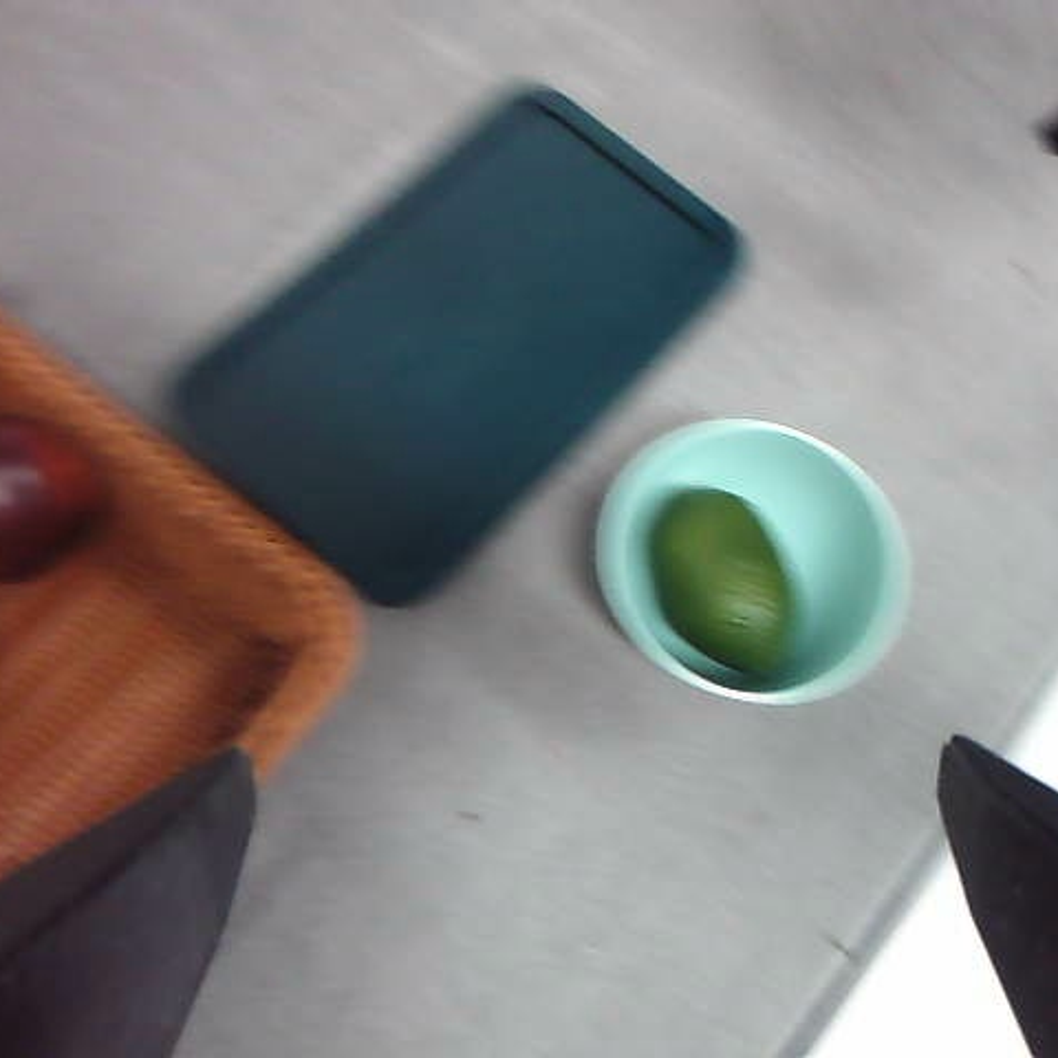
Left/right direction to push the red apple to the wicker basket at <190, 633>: right.
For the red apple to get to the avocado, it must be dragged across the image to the right.
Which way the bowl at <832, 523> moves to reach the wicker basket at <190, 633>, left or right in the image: left.
